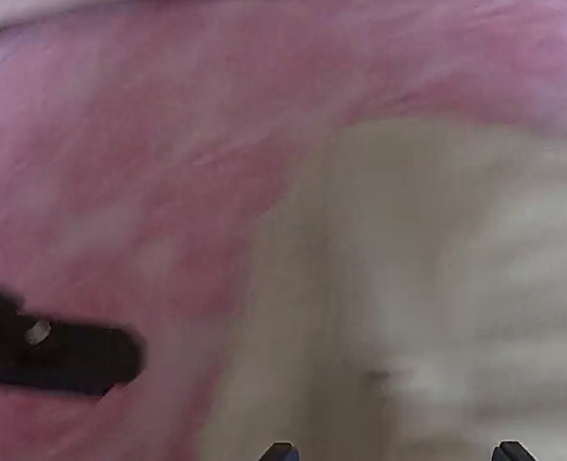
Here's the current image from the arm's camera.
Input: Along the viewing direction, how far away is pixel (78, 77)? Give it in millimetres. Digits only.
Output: 510
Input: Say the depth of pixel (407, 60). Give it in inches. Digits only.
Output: 16.9
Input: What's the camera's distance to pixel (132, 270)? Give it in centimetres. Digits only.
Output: 35.4
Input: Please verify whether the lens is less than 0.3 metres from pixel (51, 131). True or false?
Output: False
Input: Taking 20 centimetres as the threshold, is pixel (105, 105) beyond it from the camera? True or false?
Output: True
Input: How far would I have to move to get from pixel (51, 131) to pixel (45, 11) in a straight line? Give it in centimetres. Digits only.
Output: 18.8
